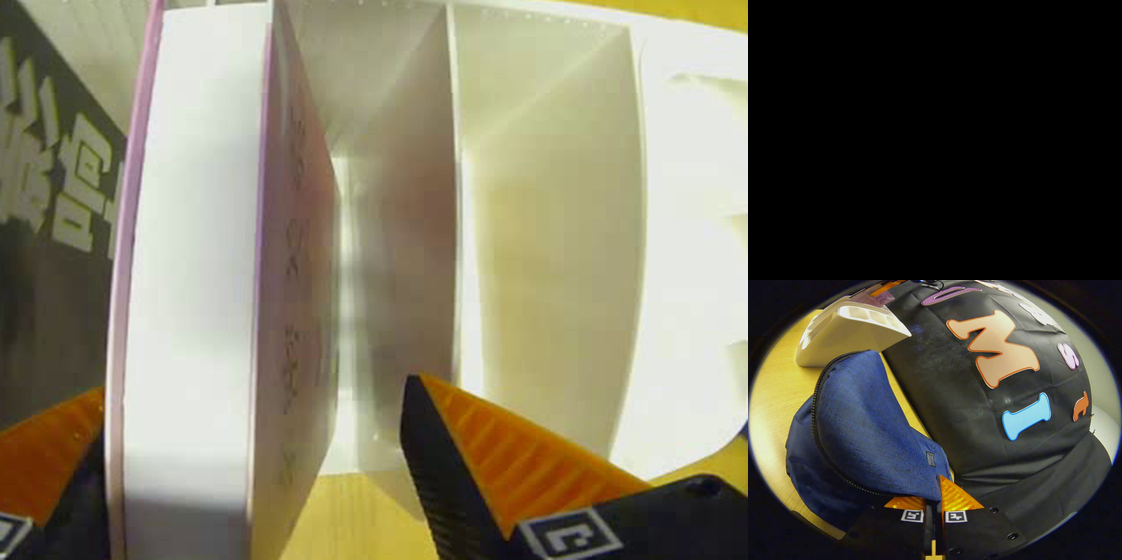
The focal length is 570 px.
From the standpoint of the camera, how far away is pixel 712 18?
1.550 ft

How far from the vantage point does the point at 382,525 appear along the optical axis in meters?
0.346

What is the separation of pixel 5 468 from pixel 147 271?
5.9 centimetres

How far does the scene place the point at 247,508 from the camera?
0.107m

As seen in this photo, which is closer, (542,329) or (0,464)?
(0,464)

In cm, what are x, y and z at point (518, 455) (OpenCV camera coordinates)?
(3.3, 4.6, 11.9)

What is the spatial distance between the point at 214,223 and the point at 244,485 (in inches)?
2.48

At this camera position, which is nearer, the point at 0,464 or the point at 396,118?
the point at 0,464

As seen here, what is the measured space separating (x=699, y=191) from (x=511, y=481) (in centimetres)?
20.0

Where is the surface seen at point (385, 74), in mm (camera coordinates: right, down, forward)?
(7, -106, 242)

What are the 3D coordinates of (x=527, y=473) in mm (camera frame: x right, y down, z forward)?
(34, 48, 112)

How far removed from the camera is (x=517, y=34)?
0.215 m

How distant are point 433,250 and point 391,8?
0.109 m

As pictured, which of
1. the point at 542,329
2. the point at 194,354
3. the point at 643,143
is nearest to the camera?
the point at 194,354

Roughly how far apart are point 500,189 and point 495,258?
0.048 metres

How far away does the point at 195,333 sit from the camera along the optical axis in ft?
0.359

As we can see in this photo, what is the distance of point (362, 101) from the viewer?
0.891 feet

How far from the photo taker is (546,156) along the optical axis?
0.918ft

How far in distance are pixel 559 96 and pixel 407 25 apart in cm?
10.1

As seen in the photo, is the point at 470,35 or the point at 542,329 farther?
the point at 542,329

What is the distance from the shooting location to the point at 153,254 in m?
0.110

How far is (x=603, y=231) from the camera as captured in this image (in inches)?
9.35

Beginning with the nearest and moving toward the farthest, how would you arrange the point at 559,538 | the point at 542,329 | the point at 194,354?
the point at 559,538
the point at 194,354
the point at 542,329
